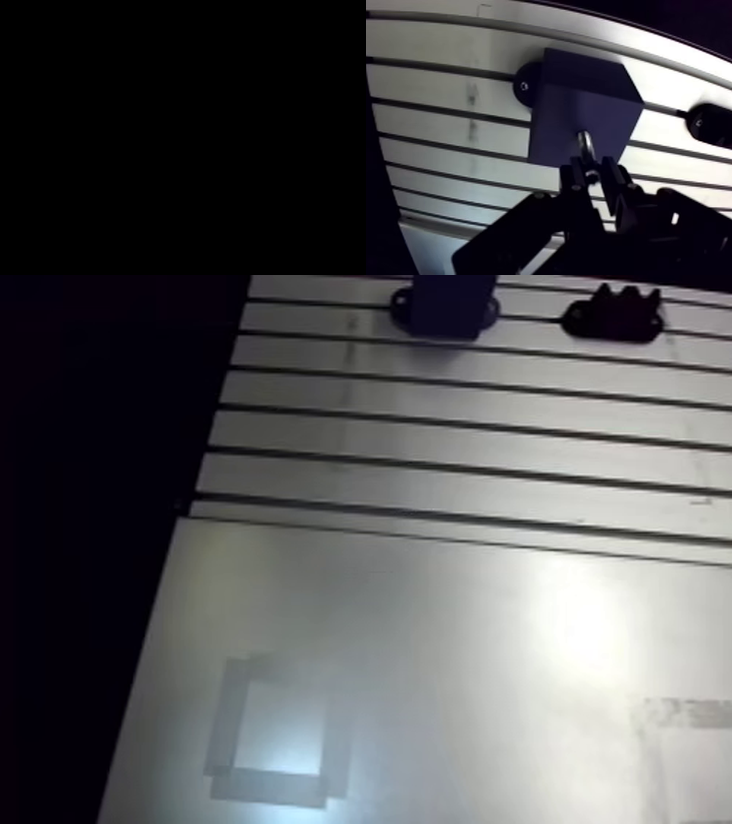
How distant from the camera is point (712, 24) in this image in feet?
0.719

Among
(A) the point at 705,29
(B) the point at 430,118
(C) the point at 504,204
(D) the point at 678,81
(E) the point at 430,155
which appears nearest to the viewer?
(A) the point at 705,29

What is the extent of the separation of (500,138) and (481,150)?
0.035 meters

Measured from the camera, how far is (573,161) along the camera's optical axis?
6.66 inches

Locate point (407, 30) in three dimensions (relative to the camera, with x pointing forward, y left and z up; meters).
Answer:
(0.224, 0.131, 0.100)

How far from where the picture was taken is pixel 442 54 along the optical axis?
9.50 inches

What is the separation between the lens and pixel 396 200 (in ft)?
1.250

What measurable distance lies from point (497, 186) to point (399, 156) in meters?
0.135

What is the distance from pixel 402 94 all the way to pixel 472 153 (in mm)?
107

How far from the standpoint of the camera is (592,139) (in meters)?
0.213

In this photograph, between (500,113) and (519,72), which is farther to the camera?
(500,113)

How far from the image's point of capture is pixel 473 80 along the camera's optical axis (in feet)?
0.853

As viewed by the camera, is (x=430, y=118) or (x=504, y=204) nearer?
(x=430, y=118)

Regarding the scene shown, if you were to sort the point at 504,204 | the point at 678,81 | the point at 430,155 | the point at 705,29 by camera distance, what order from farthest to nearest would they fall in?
the point at 504,204
the point at 430,155
the point at 678,81
the point at 705,29

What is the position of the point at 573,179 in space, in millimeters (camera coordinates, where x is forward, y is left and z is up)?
(148, -13, -22)

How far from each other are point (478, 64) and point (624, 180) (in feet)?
0.567

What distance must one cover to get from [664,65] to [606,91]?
0.322 feet

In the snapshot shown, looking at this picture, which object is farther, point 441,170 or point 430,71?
point 441,170

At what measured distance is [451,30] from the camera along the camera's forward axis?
8.95 inches

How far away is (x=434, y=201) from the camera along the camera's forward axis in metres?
0.377

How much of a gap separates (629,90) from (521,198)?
0.731ft

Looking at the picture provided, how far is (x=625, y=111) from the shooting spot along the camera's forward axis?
0.197m

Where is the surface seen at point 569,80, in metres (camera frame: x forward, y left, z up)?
(0.197, -0.015, 0.041)
